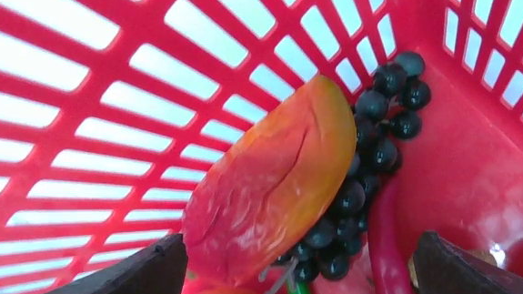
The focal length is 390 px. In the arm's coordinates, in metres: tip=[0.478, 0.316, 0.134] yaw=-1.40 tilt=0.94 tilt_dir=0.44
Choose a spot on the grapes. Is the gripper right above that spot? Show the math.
Grapes: at (373, 147)
Going straight down, the gripper lands at: (300, 234)
Gap right in the image: about 0.017 m
Gap up in the image: about 0.042 m
Image right, in the arm's axes = (cos(yaw), sin(yaw)) = (cos(-1.40), sin(-1.40)) = (0.170, -0.985)
Image up, in the arm's axes = (-sin(yaw), cos(yaw)) = (0.985, 0.170)
Move = gap right * image right + gap up * image up = 0.017 * (0.170, -0.985) + 0.042 * (0.985, 0.170) = (0.044, -0.010) m
New position = tip + move = (0.478, 0.316) + (0.044, -0.010) = (0.522, 0.306) m
Distance to move = sqrt(0.044^2 + (-0.010)^2) = 0.045 m
Lined up (within 0.02 m)? 0.045 >= 0.02, so no
